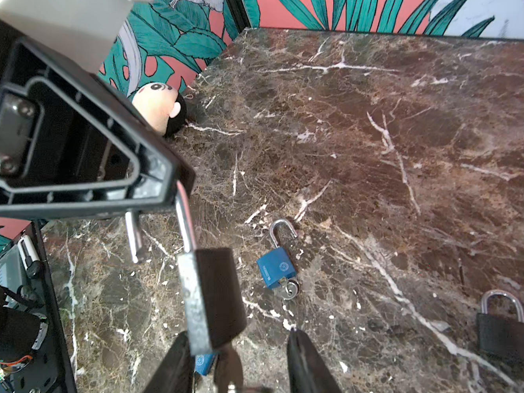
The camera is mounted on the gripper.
[request] From the camera's view, can you rule out the blue padlock at (274, 264) being to the right of the dark padlock at (506, 336)?
[reply] Yes.
[request] Sweeping a sheet leftward across the whole view, which ends up covered last: the dark padlock at (506, 336) or the blue padlock at (274, 264)?
[reply] The blue padlock.
[request] Would the dark padlock at (506, 336) need a longer hook than the blue padlock at (274, 264) to pull it in to the camera?
[reply] No.
[request] Which of the blue padlock at (274, 264) or the dark padlock at (506, 336) could the wrist camera touch with a longer straight move?
[reply] The blue padlock.
